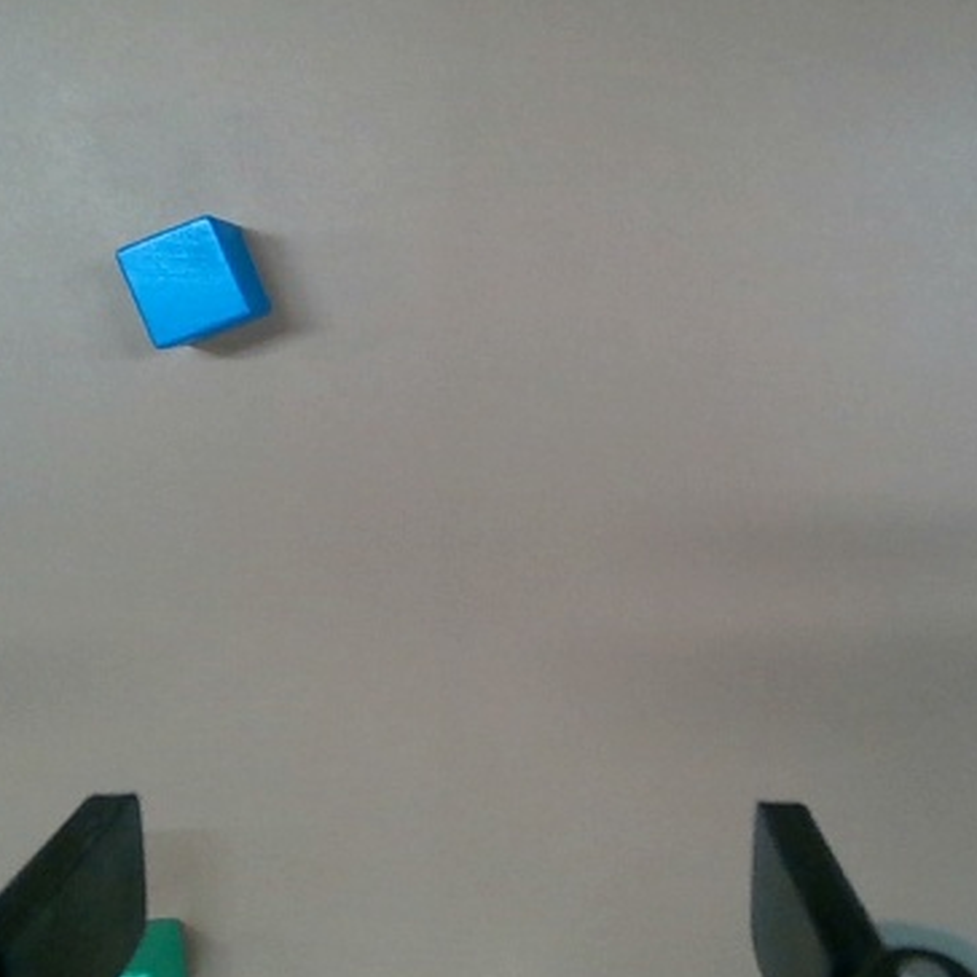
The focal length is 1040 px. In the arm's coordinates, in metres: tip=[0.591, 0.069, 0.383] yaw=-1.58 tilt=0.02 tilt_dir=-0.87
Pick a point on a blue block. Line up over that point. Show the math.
Blue block: pixel (189, 272)
Spot straight below the gripper: (486, 489)
Offset right in the image ≈ -0.135 m
Offset up in the image ≈ 0.111 m
Image right, in the arm's axes = (cos(yaw), sin(yaw)) = (cos(-1.58), sin(-1.58)) = (-0.009, -1.000)
Image up, in the arm's axes = (-sin(yaw), cos(yaw)) = (1.000, -0.009)
Move = offset right × image right + offset up × image up = -0.135 × (-0.009, -1.000) + 0.111 × (1.000, -0.009) = (0.112, 0.134) m
Goal = tip + move = (0.591, 0.069) + (0.112, 0.134) = (0.703, 0.203) m
Length of the move = √(0.112² + 0.134²) = 0.175 m
Lined up before the move (within 0.02 m)? 0.175 ≥ 0.02, so no
